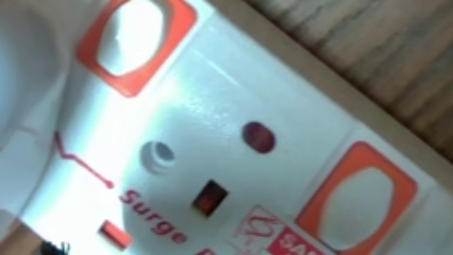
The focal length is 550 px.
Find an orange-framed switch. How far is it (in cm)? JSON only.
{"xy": [146, 21], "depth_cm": 10.7}
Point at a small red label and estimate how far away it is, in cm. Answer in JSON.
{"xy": [292, 250], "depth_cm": 10.9}
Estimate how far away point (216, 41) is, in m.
0.107
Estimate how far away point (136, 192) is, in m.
0.112
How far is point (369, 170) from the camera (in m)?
0.106
